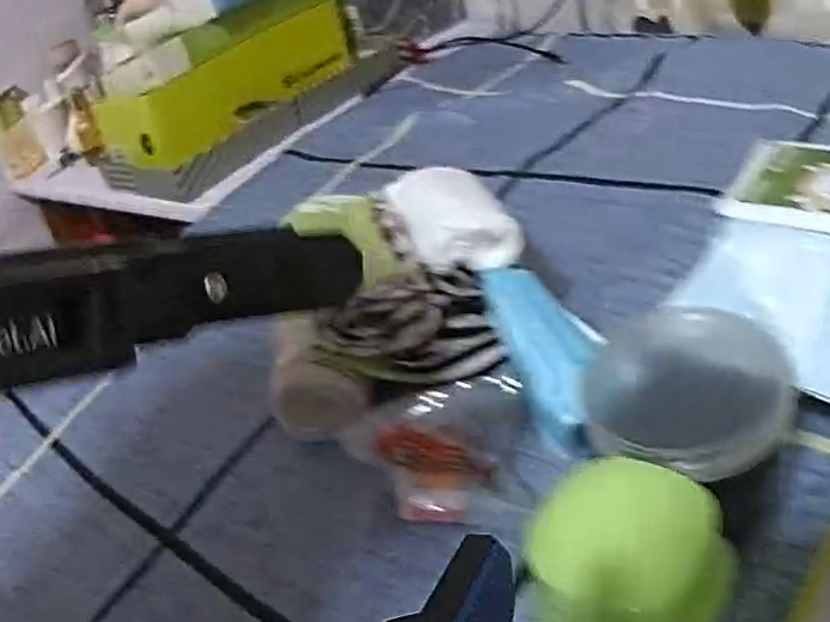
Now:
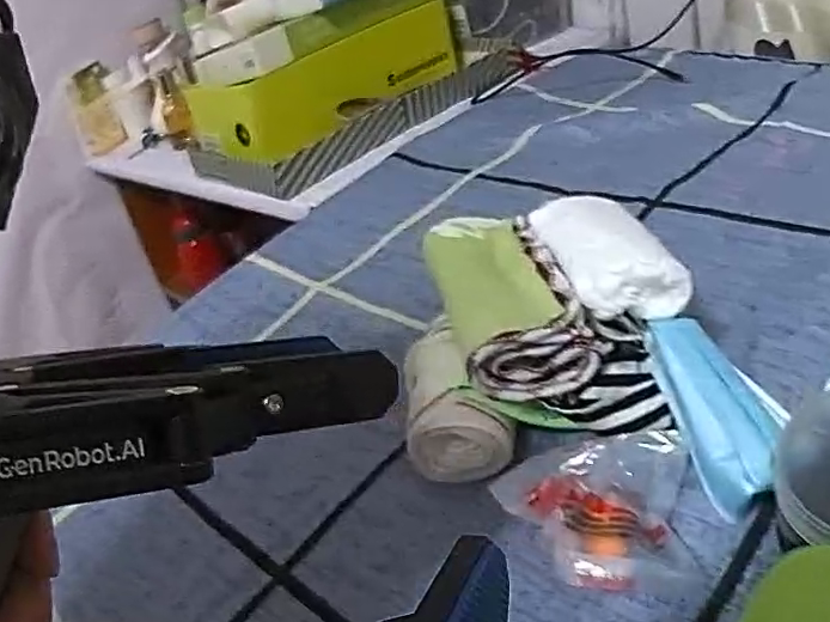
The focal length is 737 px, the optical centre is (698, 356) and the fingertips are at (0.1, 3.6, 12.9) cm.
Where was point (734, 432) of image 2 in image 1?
[557, 369]
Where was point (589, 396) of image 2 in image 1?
[433, 349]
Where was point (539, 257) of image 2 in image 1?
[386, 223]
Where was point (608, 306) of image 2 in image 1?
[442, 261]
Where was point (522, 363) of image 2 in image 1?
[365, 319]
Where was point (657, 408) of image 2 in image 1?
[498, 358]
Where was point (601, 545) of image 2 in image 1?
[434, 481]
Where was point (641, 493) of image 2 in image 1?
[476, 433]
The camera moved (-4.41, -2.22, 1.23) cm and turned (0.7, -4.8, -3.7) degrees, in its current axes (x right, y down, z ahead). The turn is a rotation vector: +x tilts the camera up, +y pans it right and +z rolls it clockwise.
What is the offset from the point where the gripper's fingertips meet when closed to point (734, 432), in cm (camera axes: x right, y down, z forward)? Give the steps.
In image 1: (557, 369)
Lens distortion: small
With the camera's turn undone = (557, 369) rotated by (-0.7, 4.8, 3.7) degrees = (619, 371)
Disparity in x = 619 - 734 = -115 px
Pixels from centre = 619 - 698 = -79 px
Depth = (focal length × move right - pixels from centre × move ahead) / disparity = (737 × (-4.41) - (-79) × 1.23) / (-115) = (-3250.17 - (-97.17)) / (-115) = -3153 / (-115) = 27.4 cm
Right of the camera = (x - centre x) × depth / focal length = (734 - 698) × 27.4 / 737 = 1.3 cm
Down from the camera = (y - centre y) × depth / focal length = (432 - 356) × 27.4 / 737 = 2.8 cm
Offset = (right, down, depth) - fingertips = (1.3, 2.8, 27.4) - (0.1, 3.6, 12.9) = (1.2, -0.8, 14.5) cm
If I closed now, would that point be between the fingertips? no
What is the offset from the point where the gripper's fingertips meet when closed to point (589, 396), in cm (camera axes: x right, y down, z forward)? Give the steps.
In image 1: (433, 349)
Lens distortion: too large to triangulate
Estimated depth ≈ 30.6 cm
Right of the camera = (x - centre x) × depth / focal length = (589 - 698) × 30.6 / 737 = -4.5 cm
Down from the camera = (y - centre y) × depth / focal length = (396 - 356) × 30.6 / 737 = 1.7 cm
Offset = (right, down, depth) - fingertips = (-4.5, 1.7, 30.6) - (0.1, 3.6, 12.9) = (-4.6, -1.9, 17.7) cm
If I closed now, would that point be between the fingertips? no
